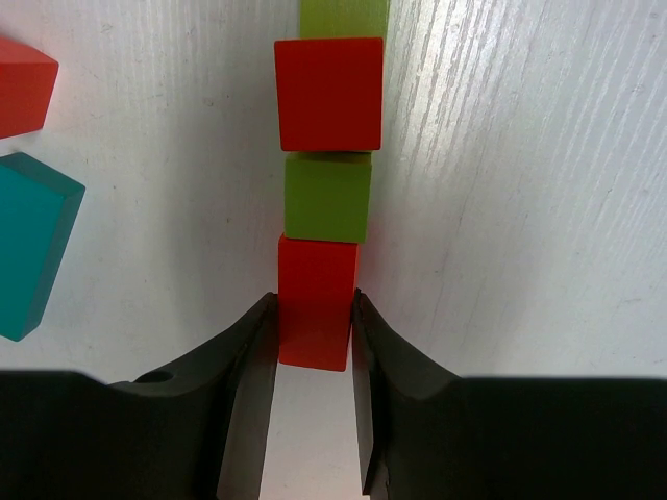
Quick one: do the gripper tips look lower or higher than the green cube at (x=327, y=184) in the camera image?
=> lower
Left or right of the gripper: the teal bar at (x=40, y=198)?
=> left
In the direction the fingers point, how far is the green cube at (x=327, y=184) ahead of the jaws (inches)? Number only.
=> 0.3
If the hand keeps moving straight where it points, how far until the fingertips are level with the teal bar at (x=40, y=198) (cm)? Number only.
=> 2.1
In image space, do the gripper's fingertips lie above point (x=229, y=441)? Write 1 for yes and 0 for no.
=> 1
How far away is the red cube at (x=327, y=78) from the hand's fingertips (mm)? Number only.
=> 80
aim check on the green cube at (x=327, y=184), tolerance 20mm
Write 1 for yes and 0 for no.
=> 0
